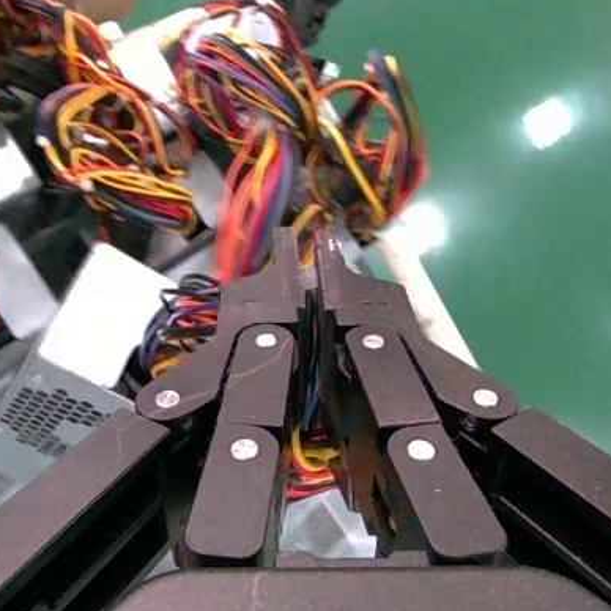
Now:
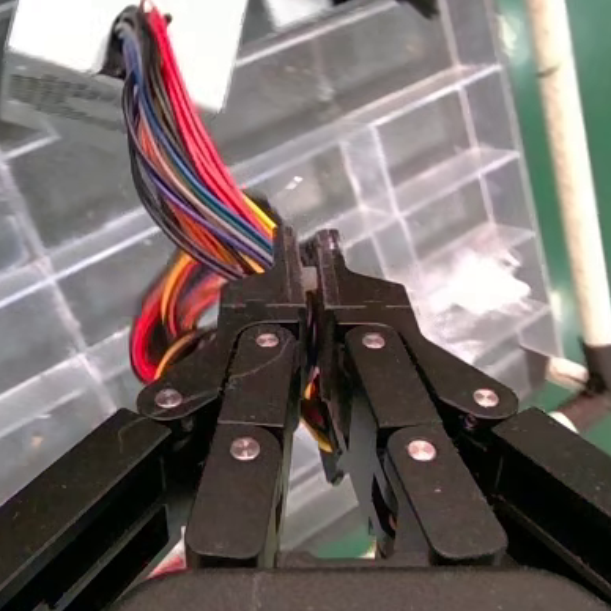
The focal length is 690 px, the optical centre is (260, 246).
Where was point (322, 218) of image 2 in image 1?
hidden
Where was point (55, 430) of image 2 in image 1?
out of view
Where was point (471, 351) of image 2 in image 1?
hidden
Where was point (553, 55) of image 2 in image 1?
[425, 308]
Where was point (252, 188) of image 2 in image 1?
hidden
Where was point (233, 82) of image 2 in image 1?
hidden
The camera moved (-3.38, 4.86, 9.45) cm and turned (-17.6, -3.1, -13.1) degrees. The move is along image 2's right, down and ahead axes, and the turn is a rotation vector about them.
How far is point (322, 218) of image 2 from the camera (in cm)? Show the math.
In image 1: hidden, so can't triangulate
Estimated depth ≈ 54.3 cm
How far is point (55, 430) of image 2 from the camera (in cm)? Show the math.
In image 1: out of view, so can't triangulate
Estimated depth ≈ 47.6 cm
